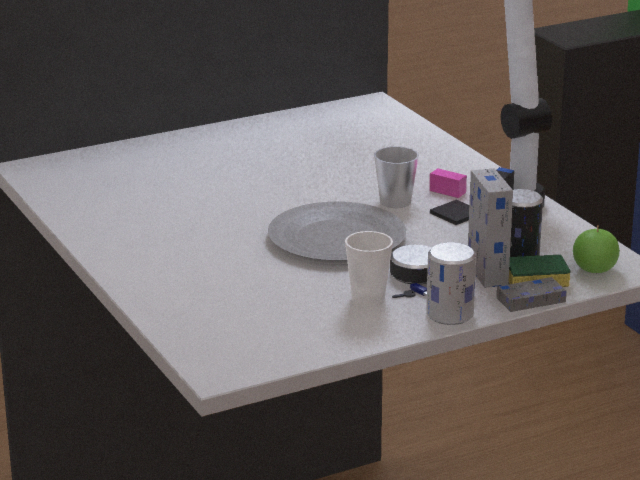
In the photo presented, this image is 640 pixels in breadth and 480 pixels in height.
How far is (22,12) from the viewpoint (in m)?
3.169

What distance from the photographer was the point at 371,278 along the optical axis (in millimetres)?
2707

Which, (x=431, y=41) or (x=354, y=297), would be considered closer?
(x=354, y=297)

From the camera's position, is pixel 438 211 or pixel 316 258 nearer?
pixel 316 258

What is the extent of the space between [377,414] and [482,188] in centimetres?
129.6

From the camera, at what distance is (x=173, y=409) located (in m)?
3.672

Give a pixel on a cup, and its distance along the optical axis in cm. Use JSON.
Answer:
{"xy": [396, 175], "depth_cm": 303.7}

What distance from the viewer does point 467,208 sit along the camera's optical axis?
305.3cm

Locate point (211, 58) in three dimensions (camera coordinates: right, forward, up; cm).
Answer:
(-21.3, 338.9, 35.6)

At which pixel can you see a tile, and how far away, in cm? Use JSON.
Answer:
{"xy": [452, 212], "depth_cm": 303.8}

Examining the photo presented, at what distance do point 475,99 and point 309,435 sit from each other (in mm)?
2508

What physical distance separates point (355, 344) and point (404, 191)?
0.510 m

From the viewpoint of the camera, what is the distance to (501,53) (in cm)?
657.3

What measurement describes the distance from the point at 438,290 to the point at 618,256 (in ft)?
1.151

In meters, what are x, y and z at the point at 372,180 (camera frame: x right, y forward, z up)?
(0.097, 3.186, 0.110)

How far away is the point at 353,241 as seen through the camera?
2740 millimetres

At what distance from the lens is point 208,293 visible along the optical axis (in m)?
2.775

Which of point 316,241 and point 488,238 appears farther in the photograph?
point 316,241

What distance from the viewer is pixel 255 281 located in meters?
2.813
